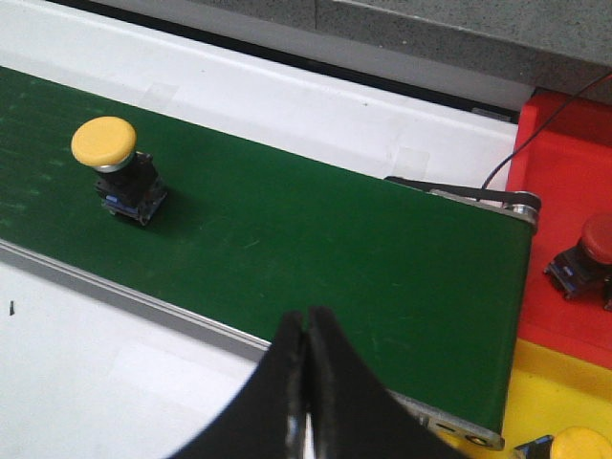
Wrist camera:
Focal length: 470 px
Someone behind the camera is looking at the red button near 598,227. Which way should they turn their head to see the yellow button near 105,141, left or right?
left
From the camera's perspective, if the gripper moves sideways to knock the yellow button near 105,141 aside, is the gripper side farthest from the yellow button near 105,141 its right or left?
right
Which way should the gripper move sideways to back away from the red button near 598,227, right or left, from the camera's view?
left
